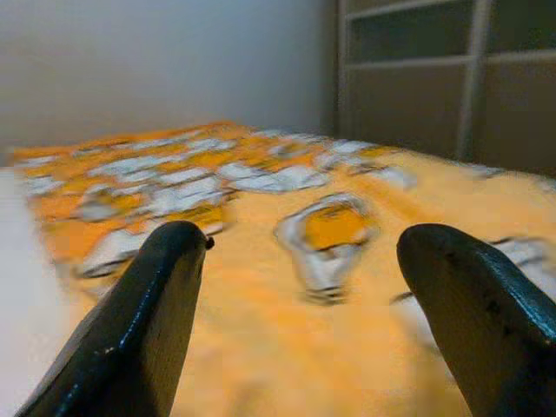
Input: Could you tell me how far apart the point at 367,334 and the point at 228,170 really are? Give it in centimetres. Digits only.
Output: 55.8
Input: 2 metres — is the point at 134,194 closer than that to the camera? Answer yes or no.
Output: yes
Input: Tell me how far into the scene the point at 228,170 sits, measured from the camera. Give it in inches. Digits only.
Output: 31.4
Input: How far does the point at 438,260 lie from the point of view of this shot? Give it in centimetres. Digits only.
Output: 8.5
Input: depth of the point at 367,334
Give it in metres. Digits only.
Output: 0.310
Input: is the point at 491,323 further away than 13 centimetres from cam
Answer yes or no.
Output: no
